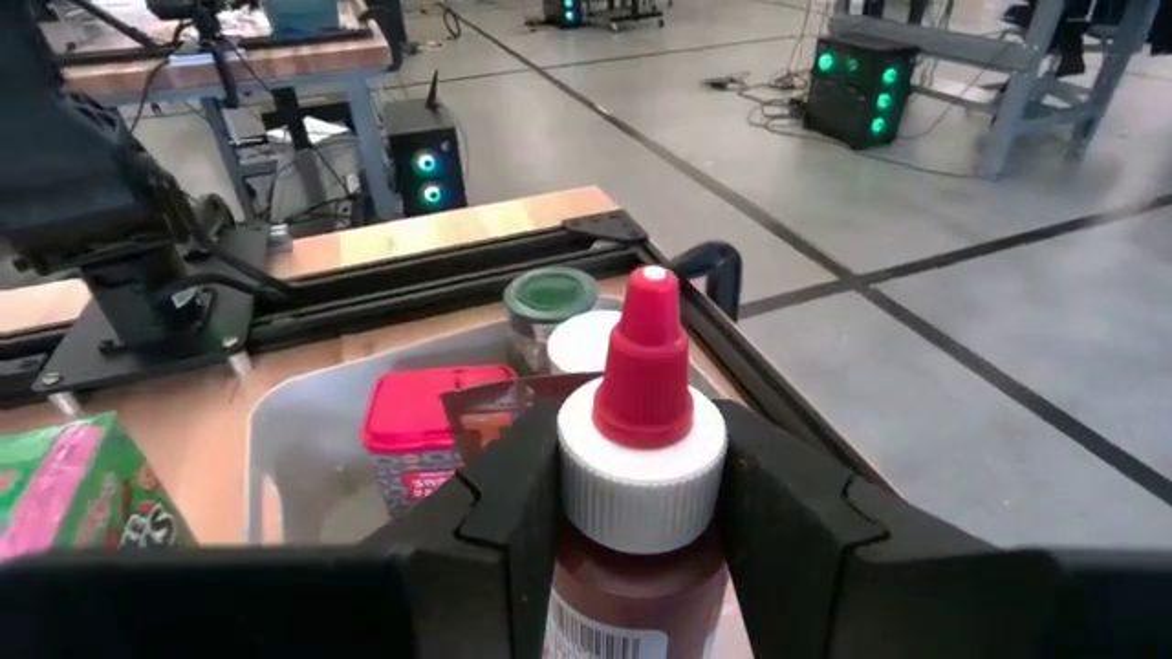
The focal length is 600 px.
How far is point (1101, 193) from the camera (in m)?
2.55
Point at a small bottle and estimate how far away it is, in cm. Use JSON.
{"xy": [641, 575], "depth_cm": 9.0}
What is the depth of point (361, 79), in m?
1.54
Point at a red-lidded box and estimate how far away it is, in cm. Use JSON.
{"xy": [409, 438], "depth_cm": 24.5}
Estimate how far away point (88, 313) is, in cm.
44.1
